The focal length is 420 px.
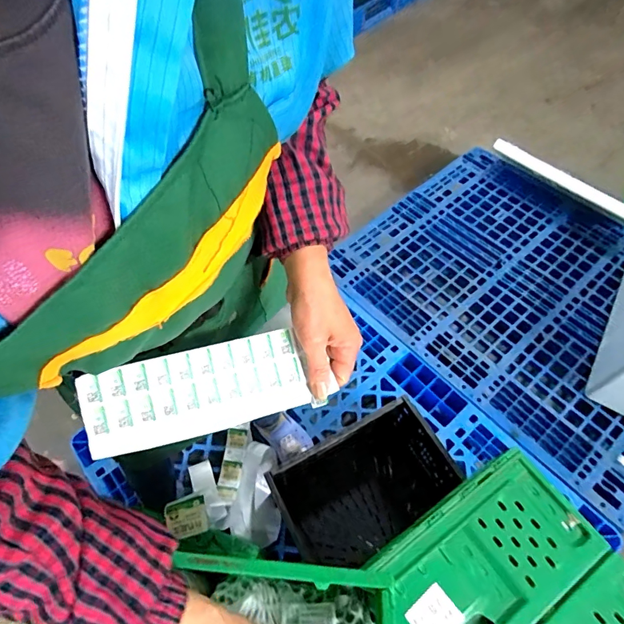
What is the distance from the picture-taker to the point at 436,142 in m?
1.920

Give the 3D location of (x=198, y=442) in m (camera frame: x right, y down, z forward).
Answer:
(-0.332, 0.379, 1.213)

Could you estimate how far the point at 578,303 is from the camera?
1340mm

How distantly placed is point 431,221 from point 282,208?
4.095ft

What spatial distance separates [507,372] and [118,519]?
1.182m

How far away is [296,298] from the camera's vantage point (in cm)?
40.7

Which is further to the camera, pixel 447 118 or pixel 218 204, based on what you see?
pixel 447 118

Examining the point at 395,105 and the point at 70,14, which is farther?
the point at 395,105

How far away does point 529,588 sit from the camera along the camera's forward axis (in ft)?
2.222

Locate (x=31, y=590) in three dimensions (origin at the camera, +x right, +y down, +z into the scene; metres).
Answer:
(-0.187, 0.186, 0.271)

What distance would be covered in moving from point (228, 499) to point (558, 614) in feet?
2.395

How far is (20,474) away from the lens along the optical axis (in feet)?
0.899

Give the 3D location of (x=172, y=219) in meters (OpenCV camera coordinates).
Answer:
(-0.078, -0.051, 0.231)

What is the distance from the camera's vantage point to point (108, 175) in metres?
0.192

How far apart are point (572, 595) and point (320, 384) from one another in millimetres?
597

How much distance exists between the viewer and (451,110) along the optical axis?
2119 millimetres

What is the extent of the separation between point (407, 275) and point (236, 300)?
42.16 inches

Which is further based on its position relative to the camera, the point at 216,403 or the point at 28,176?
the point at 216,403

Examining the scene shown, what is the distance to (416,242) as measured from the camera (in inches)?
59.47

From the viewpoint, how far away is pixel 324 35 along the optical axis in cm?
24.4

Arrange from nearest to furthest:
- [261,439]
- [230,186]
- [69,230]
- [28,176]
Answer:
[28,176] → [69,230] → [230,186] → [261,439]

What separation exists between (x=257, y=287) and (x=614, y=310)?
3.924 feet

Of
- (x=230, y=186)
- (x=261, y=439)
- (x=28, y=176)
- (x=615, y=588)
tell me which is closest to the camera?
(x=28, y=176)
